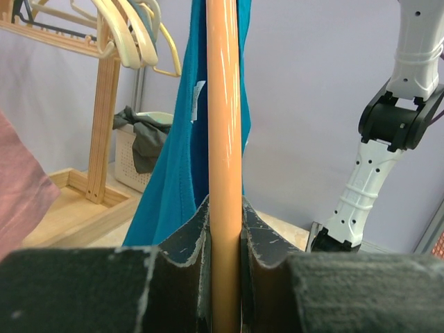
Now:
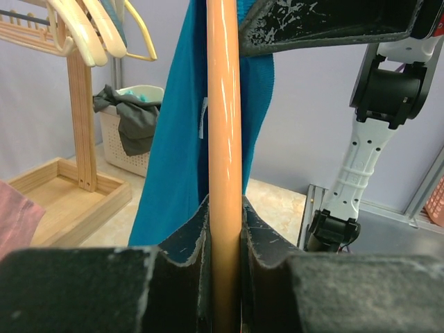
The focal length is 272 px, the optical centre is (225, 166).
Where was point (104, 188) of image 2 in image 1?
[110, 201]
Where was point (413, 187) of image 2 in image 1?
[418, 232]
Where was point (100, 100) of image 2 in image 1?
[120, 119]
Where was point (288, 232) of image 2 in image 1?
hidden
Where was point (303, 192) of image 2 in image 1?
[306, 228]
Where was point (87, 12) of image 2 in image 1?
[129, 25]
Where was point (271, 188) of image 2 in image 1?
[275, 221]
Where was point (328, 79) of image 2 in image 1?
[336, 119]
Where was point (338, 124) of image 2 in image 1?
[344, 163]
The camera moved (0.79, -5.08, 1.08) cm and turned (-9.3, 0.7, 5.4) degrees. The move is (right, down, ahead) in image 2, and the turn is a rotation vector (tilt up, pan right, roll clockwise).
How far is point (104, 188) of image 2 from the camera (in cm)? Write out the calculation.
Same point in image 1: (110, 201)
Lens distortion: small
Corrected for the turn = (110, 201) rotated by (9.3, -0.7, -5.4) degrees = (109, 168)
Parallax in y = 168 - 188 = -20 px
Pixels from centre = 168 - 166 = 2 px
Depth = (focal length * move down - pixels from centre * move ahead) / parallax = (272 * (-5.08) - 2 * 1.08) / (-20) = (-1381.76 - 2.16) / (-20) = -1383.92 / (-20) = 69.2 cm
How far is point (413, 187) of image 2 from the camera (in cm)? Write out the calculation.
Same point in image 1: (418, 232)
Lens distortion: small
Corrected for the turn = (418, 232) rotated by (9.3, -0.7, -5.4) degrees = (412, 169)
Parallax in y = 169 - 187 = -18 px
Pixels from centre = 169 - 166 = 3 px
Depth = (focal length * move down - pixels from centre * move ahead) / parallax = (272 * (-5.08) - 3 * 1.08) / (-18) = (-1381.76 - 3.24) / (-18) = -1385 / (-18) = 76.9 cm
